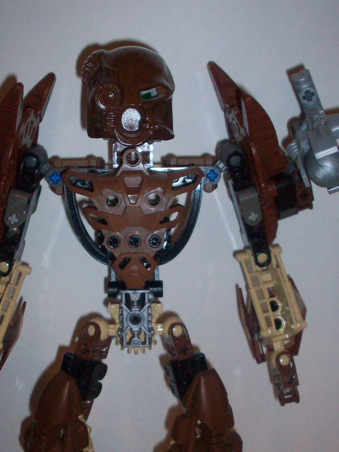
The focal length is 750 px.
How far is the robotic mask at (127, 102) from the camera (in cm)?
27.4
